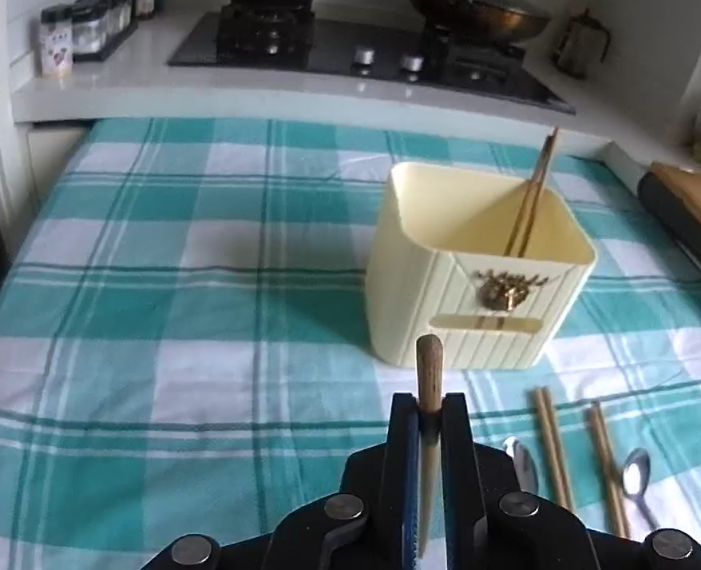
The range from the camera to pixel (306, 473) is 326 millimetres.
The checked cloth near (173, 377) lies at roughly 366 millimetres from the camera.
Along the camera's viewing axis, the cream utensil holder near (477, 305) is 362 millimetres out.
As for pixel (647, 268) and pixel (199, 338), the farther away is pixel (647, 268).
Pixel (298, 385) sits 381 millimetres from the camera.
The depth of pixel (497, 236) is 454 millimetres.
